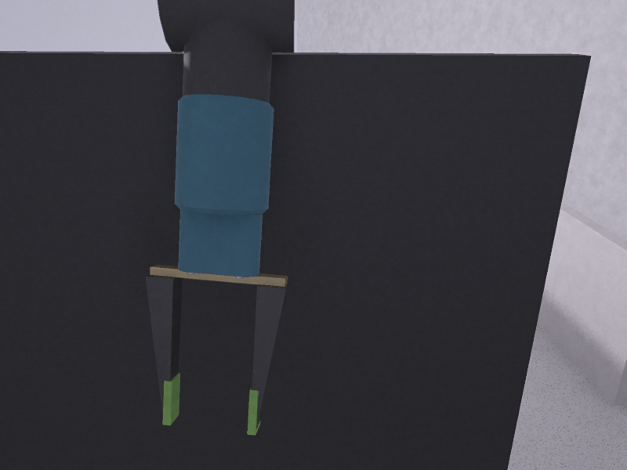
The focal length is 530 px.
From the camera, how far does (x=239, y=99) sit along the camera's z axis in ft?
1.087

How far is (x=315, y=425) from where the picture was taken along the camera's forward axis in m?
0.527

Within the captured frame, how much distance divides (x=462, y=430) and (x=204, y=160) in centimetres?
39.8

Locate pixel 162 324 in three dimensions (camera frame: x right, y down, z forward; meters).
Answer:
(-0.105, 0.063, 0.373)

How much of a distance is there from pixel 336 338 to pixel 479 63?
26.2 cm

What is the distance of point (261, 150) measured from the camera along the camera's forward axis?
0.346 m

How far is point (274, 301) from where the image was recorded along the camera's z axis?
0.362 metres

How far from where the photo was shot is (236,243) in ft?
1.171

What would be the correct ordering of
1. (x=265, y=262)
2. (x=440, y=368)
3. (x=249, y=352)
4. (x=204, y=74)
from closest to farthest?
(x=204, y=74)
(x=265, y=262)
(x=249, y=352)
(x=440, y=368)

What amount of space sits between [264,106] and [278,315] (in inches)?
5.46

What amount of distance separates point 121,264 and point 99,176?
0.247 ft

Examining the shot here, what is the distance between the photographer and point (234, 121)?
33.1 centimetres

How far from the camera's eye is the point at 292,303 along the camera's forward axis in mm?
470

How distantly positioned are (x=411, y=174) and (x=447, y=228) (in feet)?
0.201

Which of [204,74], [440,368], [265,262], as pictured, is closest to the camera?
[204,74]

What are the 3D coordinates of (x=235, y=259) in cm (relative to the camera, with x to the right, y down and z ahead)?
(-5.2, 1.7, 35.8)

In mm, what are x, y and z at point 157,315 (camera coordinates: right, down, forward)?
(-108, 56, 372)

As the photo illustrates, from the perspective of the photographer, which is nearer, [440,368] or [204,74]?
[204,74]

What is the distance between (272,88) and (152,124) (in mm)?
94

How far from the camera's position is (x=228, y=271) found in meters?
0.360

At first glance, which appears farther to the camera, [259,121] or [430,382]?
[430,382]

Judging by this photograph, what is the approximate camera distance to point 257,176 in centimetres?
34.6
